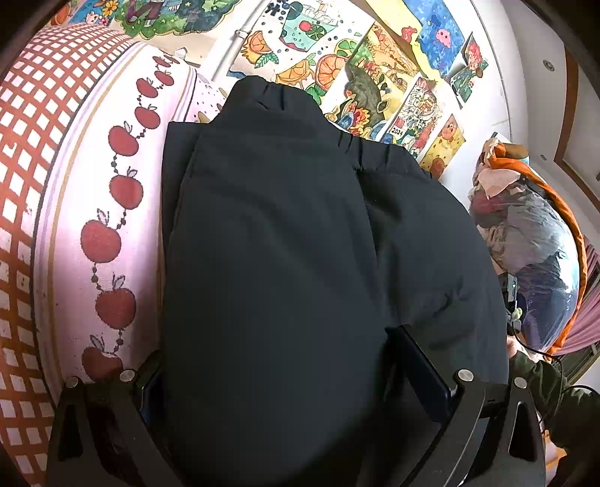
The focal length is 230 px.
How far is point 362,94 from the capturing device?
1.706 ft

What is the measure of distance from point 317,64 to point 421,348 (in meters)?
0.613

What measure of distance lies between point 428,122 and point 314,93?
0.540m

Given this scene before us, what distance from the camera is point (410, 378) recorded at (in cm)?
8.7

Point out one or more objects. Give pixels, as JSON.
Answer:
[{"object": "clear bag", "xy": [533, 255]}, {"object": "black garment", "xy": [285, 262]}, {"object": "bed", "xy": [68, 210]}]

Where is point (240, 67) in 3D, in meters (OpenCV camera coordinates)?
(-0.119, -0.415, 0.359)

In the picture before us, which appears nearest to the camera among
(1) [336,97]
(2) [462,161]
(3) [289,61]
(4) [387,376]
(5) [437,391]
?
(5) [437,391]

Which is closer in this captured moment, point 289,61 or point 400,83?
point 289,61

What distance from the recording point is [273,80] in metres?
0.413

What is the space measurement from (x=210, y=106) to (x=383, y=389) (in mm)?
244

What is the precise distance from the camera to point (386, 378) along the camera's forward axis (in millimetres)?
98

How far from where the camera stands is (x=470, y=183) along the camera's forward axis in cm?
119.3

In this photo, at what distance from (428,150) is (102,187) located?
1088mm

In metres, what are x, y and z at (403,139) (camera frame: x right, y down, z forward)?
(0.399, -0.447, 0.712)

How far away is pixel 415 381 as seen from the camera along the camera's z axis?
0.270 feet

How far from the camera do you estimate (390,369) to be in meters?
0.102

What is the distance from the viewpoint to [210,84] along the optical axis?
18.5 cm

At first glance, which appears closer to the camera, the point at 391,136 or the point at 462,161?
the point at 391,136
